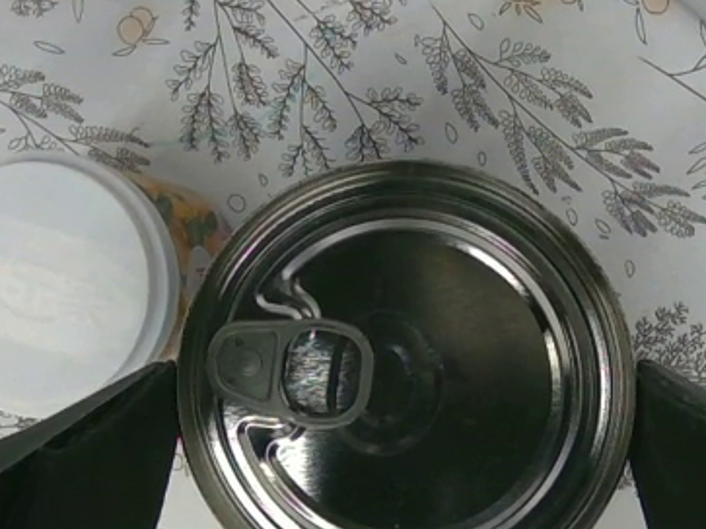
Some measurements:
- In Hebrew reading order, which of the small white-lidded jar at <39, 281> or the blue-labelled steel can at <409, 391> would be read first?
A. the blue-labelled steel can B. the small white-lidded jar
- A. the blue-labelled steel can
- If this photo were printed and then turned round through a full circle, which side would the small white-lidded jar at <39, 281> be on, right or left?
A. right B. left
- B. left
